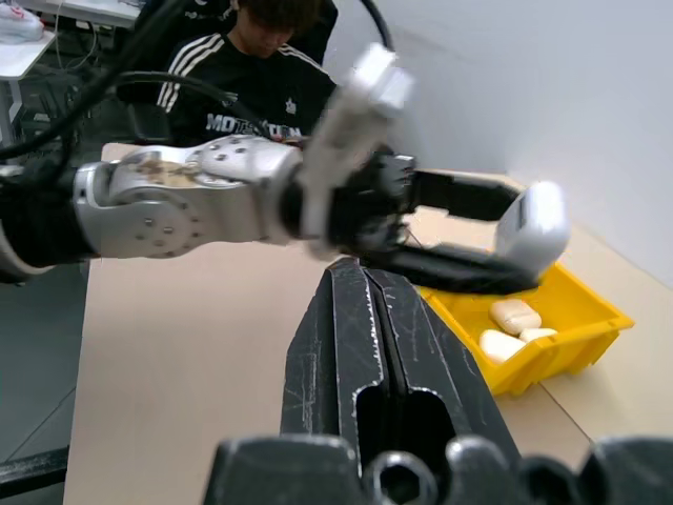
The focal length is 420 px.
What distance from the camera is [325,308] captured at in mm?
73

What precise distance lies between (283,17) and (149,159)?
79.2 centimetres

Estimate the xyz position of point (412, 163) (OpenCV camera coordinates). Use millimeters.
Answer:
(48, -52, 244)

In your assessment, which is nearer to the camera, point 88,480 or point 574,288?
point 88,480

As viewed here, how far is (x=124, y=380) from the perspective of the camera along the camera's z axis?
29.7cm

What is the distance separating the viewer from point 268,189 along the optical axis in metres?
0.228

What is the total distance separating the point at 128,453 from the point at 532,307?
0.386m

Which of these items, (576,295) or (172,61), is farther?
(172,61)

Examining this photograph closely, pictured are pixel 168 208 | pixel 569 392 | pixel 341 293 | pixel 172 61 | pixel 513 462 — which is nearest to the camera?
pixel 513 462

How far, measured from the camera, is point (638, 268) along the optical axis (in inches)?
24.38

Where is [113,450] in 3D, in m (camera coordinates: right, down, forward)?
(-0.137, 0.125, 0.257)

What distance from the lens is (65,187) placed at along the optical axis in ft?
0.768

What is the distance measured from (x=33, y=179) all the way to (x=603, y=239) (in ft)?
2.444

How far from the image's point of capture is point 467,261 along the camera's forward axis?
0.660 ft

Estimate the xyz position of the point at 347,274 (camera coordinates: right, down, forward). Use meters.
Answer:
(0.003, 0.004, 0.081)

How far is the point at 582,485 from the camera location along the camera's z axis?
0.047m

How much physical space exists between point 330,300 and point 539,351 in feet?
0.983

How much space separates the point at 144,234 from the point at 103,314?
14.3 cm

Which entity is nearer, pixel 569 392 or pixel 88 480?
pixel 88 480

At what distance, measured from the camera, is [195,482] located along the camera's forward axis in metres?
0.251

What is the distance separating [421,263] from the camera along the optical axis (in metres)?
0.210

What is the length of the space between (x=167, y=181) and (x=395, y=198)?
126mm

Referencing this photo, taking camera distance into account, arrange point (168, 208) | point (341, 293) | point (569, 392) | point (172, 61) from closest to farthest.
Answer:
point (341, 293), point (168, 208), point (569, 392), point (172, 61)
